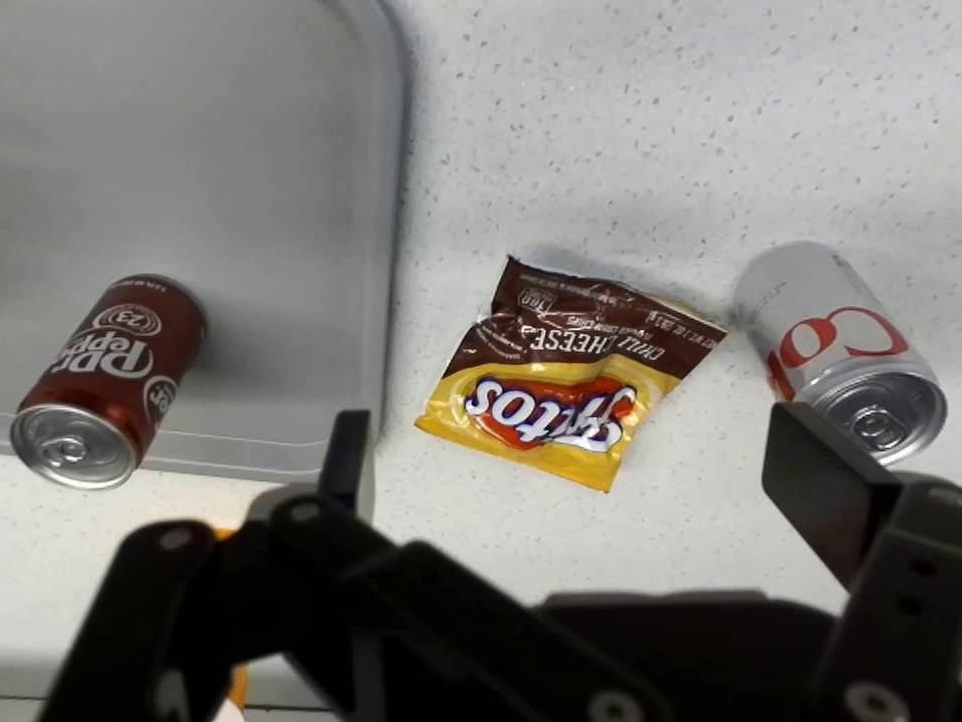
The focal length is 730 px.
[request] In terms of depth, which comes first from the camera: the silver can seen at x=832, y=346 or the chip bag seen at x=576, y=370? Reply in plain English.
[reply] Measured from the camera, the closer of the silver can seen at x=832, y=346 and the chip bag seen at x=576, y=370 is the silver can.
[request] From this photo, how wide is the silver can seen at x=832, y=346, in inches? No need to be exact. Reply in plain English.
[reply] A gripper closing on the silver can seen at x=832, y=346 needs an opening of about 2 in.
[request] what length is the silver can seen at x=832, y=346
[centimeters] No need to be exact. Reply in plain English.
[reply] From one end to the other, the silver can seen at x=832, y=346 is roughly 11 cm.
